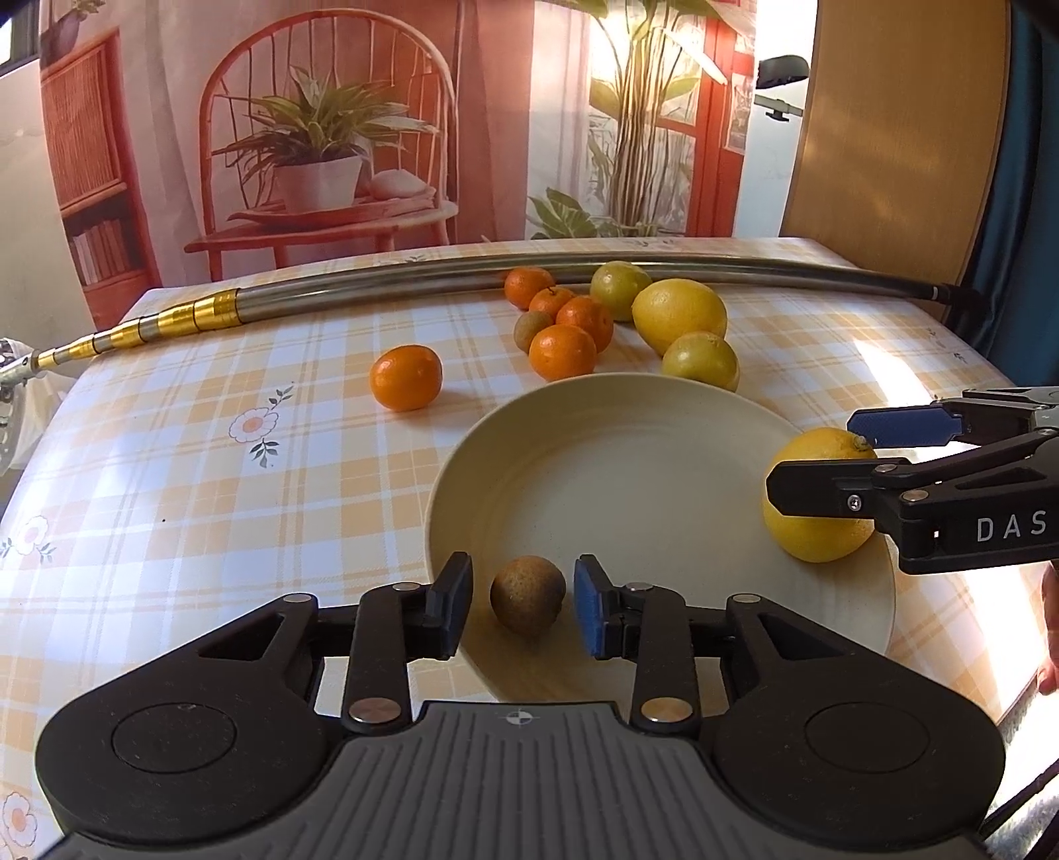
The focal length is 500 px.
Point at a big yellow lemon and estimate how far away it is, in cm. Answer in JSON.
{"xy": [811, 538], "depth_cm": 16.5}
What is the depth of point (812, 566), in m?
0.183
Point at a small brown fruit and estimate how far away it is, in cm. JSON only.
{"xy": [527, 593], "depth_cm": 15.0}
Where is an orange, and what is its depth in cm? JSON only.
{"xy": [406, 374], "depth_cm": 25.0}
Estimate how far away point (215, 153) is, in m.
0.565
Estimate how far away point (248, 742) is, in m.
0.048
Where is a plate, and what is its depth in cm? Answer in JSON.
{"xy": [641, 473], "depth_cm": 22.9}
